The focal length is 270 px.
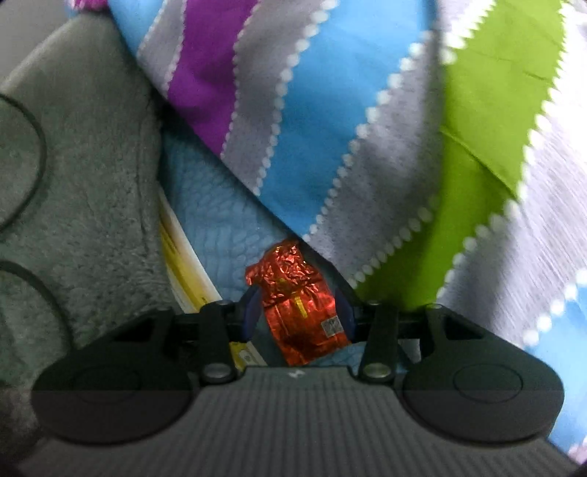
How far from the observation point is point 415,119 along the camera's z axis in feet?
0.283

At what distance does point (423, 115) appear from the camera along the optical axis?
3.31 inches

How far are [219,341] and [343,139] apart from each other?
3.35 inches

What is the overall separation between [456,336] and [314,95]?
0.335ft

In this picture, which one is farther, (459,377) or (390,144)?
(390,144)

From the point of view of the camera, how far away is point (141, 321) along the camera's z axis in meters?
0.077

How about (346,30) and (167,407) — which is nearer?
(167,407)

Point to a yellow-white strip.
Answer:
(183, 264)

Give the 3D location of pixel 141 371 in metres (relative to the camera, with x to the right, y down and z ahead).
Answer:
(-0.037, 0.034, 0.050)

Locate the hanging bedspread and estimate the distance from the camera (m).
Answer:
(330, 110), 0.100 m

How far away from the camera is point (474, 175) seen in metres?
0.078

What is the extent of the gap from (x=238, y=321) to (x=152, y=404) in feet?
0.168

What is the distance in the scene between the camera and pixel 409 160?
92mm

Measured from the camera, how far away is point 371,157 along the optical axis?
0.100 m

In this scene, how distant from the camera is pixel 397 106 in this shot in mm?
88

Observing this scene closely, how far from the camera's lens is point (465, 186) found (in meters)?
0.082

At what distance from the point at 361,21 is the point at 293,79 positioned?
37mm

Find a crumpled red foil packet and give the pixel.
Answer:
[294, 294]

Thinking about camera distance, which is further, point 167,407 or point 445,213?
point 445,213

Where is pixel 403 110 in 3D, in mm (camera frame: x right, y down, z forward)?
(38, -42, 87)
